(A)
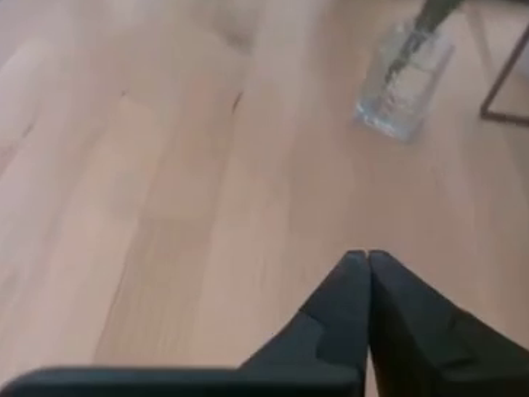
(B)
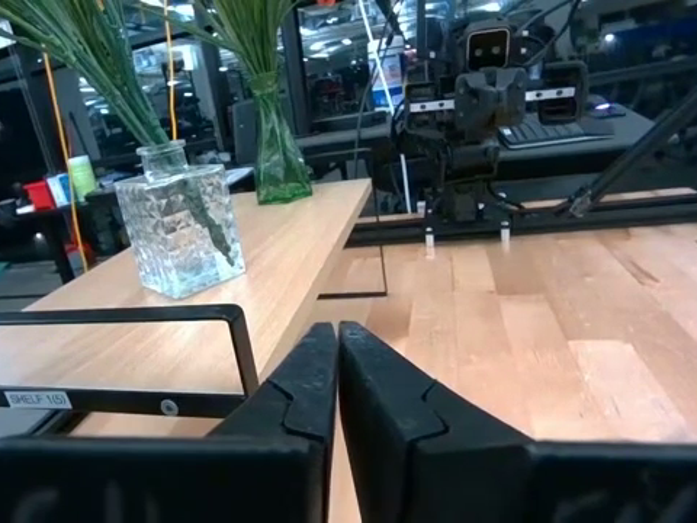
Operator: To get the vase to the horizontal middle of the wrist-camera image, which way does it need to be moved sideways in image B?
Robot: right
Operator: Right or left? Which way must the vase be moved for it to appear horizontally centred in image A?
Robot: left
